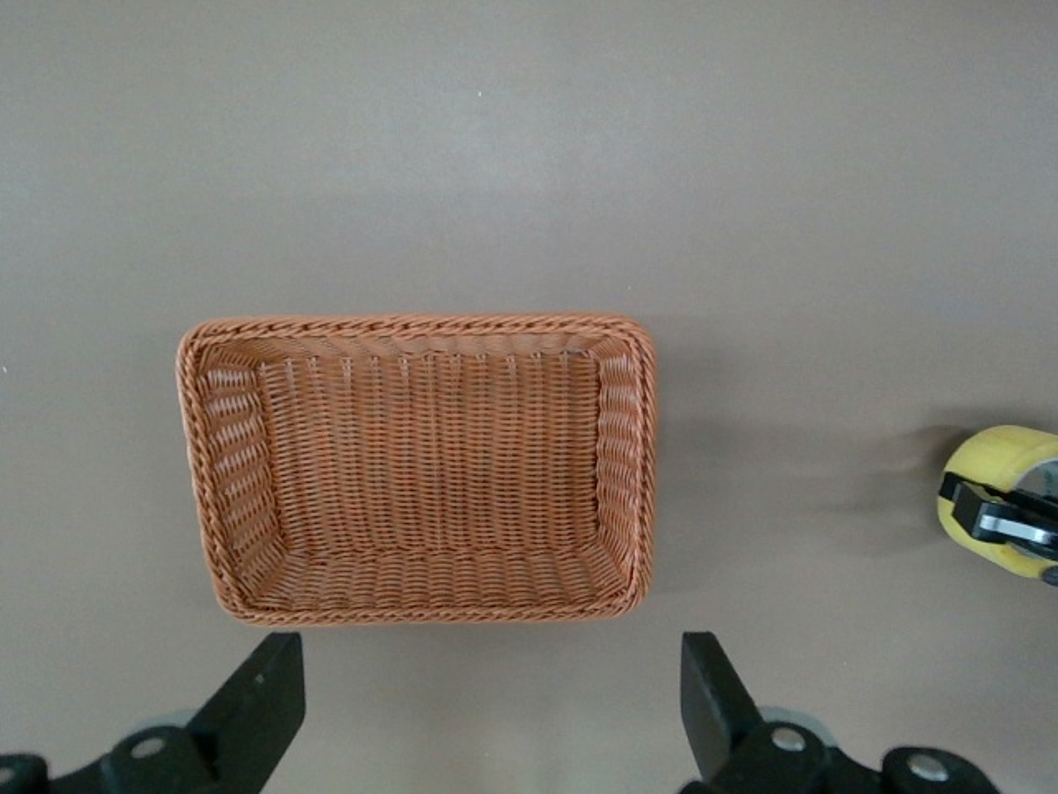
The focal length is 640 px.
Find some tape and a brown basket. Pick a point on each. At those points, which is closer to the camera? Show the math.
Tape: at (1009, 455), depth ≈ 48.5 cm
Brown basket: at (399, 470), depth ≈ 53.6 cm
Depths: 48.5 < 53.6
Closer to the camera: tape
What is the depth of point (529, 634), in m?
0.581
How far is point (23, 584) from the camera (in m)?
0.556
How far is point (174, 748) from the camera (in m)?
0.104
